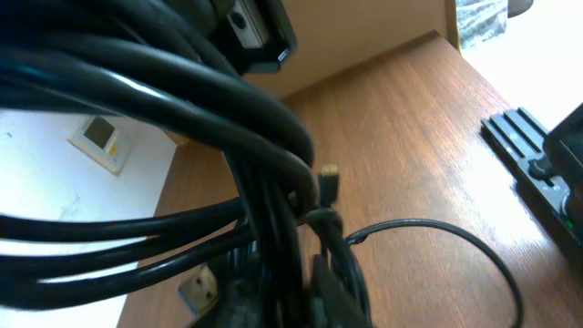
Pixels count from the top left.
deeper of the spot at 148,311 and the spot at 507,265: the spot at 148,311
the spot at 404,41 depth estimate: 74 cm
distance camera to the spot at 51,174: 57 cm
camera range to the spot at 288,71: 78 cm
